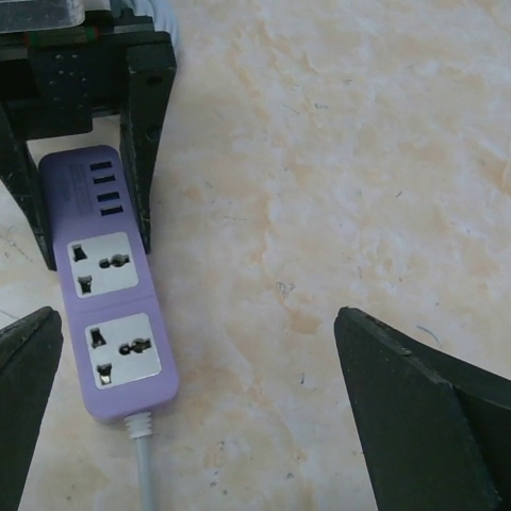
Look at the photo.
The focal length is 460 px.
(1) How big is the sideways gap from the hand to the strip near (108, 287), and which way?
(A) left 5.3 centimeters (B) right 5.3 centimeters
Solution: A
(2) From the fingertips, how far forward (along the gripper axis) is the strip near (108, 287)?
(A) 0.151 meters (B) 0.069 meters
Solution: B
